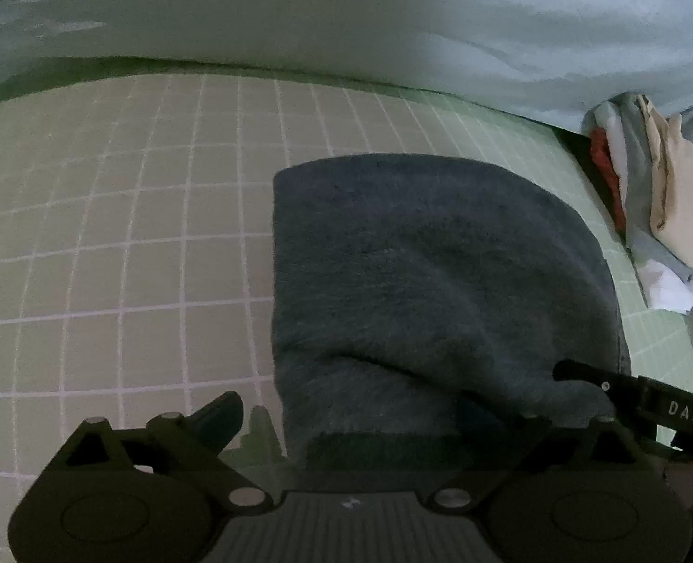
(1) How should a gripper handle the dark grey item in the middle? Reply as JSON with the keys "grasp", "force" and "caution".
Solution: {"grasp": "pinch an edge or corner", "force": "gentle but firm", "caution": "avoid catching the sheet underneath"}
(2) How far does the spot at [420, 145] lie from the point of view of this shot?
Solution: roughly 12.2 in
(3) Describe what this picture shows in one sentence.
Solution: A robot gripper is at a dark grey piece of fabric lying on a pale sheet with a white grid pattern, with a pile of folded cloths off to the right.
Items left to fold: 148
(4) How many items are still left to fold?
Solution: 148 items
(5) In this image, which is closer: the spot at [166, 84] or the green checked bedsheet located at [117, 254]?
Solution: the green checked bedsheet located at [117, 254]
(6) Depth ordering question: the spot at [366, 59] in front of the spot at [489, 473] relative to the camera?
Solution: nope
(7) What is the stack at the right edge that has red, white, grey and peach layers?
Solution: It is a pile of folded cloths or clothes.
